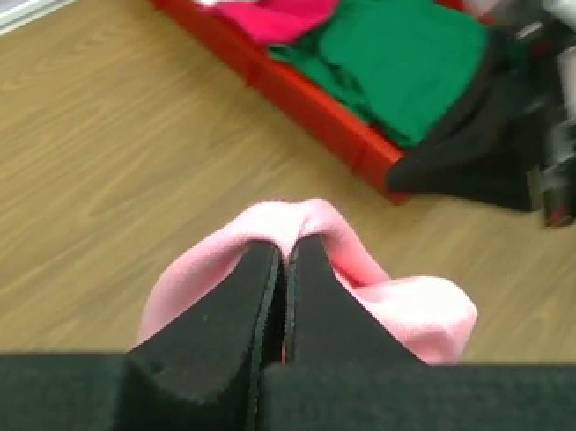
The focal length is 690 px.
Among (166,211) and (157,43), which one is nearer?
(166,211)

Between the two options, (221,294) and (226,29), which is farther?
(226,29)

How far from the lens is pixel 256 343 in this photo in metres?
0.086

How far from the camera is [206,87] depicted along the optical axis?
724 millimetres

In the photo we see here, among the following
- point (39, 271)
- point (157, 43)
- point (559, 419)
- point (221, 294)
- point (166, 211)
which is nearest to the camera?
point (559, 419)

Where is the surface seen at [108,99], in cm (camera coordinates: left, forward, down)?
(18.1, 69.6, -11.8)

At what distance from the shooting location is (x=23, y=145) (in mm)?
653

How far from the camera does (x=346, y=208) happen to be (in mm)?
675

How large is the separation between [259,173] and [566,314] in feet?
1.064

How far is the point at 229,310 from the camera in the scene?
9.7 centimetres

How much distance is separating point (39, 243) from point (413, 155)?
382 mm

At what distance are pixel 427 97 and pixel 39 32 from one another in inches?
16.25

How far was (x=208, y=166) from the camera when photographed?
0.675m

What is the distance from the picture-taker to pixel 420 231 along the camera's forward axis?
67.6cm

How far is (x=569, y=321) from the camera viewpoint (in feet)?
2.144

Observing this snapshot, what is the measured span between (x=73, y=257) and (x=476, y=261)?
37.4 cm

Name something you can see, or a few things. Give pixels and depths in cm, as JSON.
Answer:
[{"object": "red plastic tray", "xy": [252, 67], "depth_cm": 69.6}]

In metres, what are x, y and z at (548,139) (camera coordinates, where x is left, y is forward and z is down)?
(-0.106, 0.274, -0.031)
